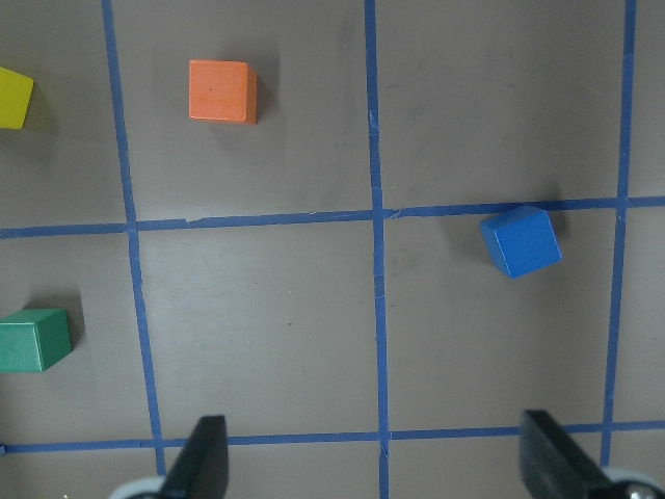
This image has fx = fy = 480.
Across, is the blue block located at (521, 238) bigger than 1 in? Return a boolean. True
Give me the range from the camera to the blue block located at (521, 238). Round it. 17 in.
